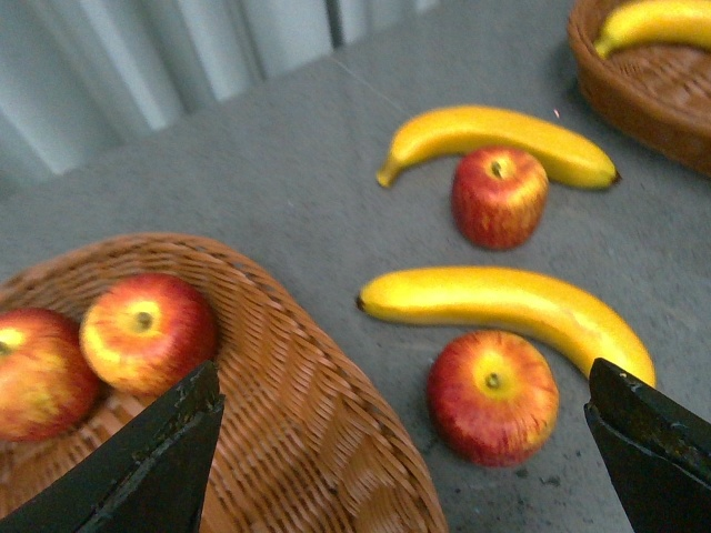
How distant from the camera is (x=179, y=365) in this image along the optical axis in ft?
0.809

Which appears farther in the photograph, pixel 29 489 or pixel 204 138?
pixel 204 138

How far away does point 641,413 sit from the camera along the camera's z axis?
0.081m

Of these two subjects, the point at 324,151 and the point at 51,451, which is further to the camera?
the point at 324,151

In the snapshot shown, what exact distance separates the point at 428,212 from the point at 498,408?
196mm

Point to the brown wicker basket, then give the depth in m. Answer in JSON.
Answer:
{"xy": [312, 445], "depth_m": 0.255}

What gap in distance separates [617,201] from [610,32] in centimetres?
19.4

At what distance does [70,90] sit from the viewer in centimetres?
44.0

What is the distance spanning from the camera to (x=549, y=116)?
1.388 feet

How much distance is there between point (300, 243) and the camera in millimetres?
364

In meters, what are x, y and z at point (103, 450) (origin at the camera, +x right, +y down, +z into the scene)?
(-0.040, 0.028, 0.071)

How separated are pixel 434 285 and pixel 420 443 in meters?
0.098

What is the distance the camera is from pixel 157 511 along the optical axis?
0.242ft

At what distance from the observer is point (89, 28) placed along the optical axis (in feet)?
1.354

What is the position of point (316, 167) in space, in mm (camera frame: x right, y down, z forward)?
(-37, -100, 420)

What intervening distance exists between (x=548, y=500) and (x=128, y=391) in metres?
0.241

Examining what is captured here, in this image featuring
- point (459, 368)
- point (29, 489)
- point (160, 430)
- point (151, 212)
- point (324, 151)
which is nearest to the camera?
point (160, 430)

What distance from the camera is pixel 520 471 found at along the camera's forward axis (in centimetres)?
25.1
